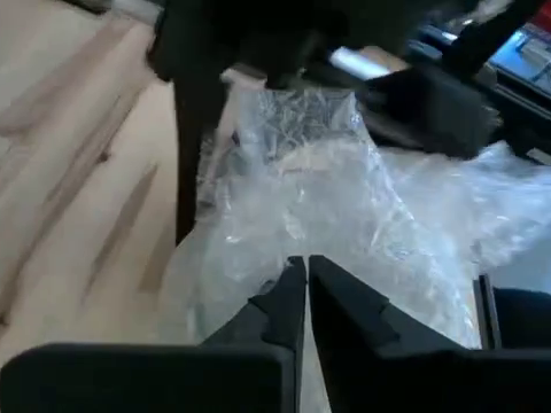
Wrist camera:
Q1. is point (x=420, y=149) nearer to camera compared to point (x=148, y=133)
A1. yes

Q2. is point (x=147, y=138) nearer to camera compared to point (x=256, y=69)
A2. no

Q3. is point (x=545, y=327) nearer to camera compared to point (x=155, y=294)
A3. no

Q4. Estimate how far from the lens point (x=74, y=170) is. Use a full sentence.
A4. Point (x=74, y=170) is at a depth of 20.7 cm.

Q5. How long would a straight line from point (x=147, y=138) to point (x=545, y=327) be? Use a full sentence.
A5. The Euclidean distance from point (x=147, y=138) to point (x=545, y=327) measures 48.2 cm.

